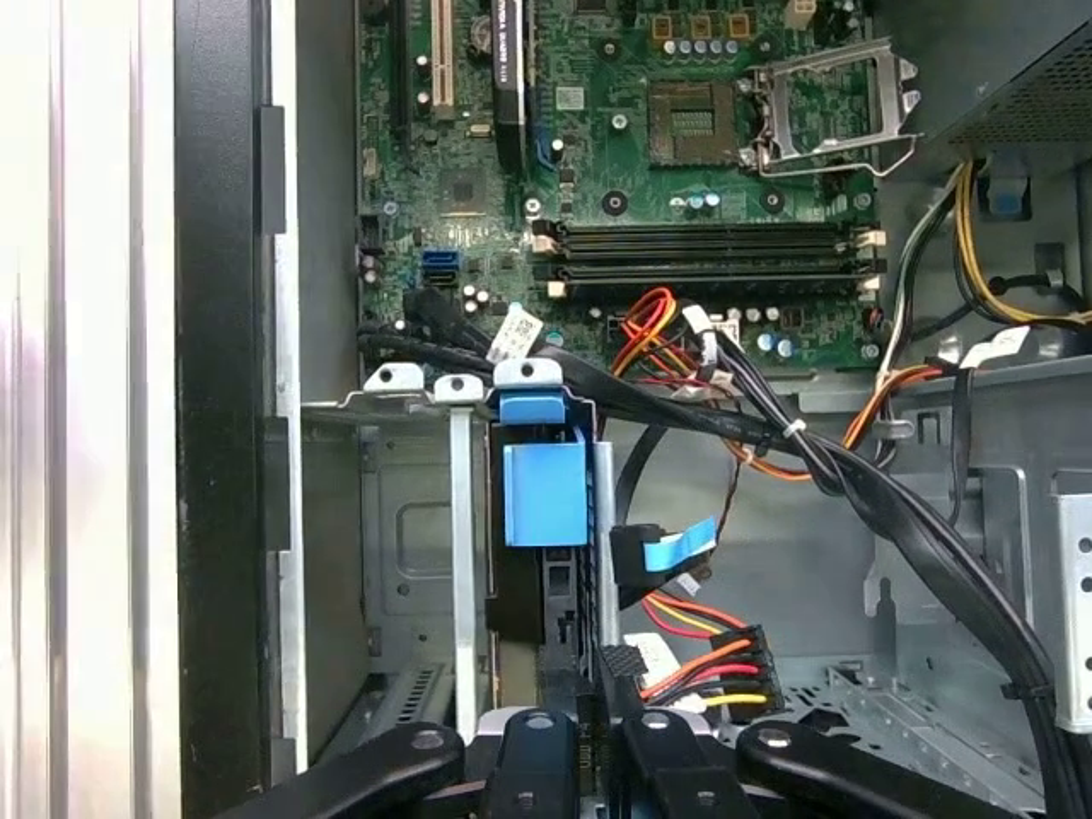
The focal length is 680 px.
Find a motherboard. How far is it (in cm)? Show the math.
Pixel: (558, 145)
Edges: (359, 185), (872, 185)
Span in the image = 872 - 359 = 513 px
Actual span: about 24.3 cm
Distance = focal length * actual span / span in the image = 680 * 24.3 / 513 = 32.2 cm
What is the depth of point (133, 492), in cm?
32.9
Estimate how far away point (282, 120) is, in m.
0.164
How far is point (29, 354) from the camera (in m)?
0.329
